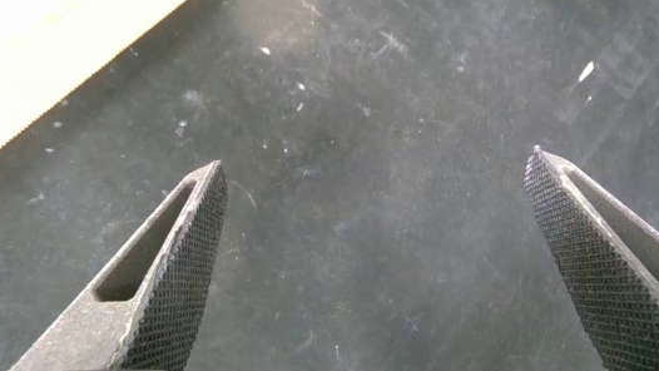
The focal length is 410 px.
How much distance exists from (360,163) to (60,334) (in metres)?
0.231

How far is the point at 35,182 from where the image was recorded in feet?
0.849

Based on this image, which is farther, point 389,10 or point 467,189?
point 389,10

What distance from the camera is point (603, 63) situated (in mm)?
334

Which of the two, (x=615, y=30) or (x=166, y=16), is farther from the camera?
(x=615, y=30)

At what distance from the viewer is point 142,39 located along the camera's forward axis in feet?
0.948

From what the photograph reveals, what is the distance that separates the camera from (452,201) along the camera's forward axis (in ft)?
0.950

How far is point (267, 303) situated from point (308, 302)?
0.026 m

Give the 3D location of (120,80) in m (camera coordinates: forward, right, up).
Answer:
(0.280, -0.143, 0.072)

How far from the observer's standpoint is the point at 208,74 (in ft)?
0.948

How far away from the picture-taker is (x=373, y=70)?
30.6 cm

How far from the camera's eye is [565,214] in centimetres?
10.6

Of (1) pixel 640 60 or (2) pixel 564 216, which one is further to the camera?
(1) pixel 640 60

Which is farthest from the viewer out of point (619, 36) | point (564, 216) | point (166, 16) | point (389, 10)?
point (619, 36)

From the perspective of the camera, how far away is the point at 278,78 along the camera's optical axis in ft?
0.967

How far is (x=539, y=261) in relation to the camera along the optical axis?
28.7cm

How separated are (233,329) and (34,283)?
0.121m

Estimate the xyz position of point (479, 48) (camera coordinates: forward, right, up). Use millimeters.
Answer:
(322, 122, 111)

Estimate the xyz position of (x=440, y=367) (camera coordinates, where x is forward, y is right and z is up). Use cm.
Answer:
(26.1, 7.3, -11.9)

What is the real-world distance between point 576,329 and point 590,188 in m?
0.228

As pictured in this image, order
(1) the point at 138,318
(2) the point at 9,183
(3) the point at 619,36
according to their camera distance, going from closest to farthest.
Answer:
(1) the point at 138,318
(2) the point at 9,183
(3) the point at 619,36

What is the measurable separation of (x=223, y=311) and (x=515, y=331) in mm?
196
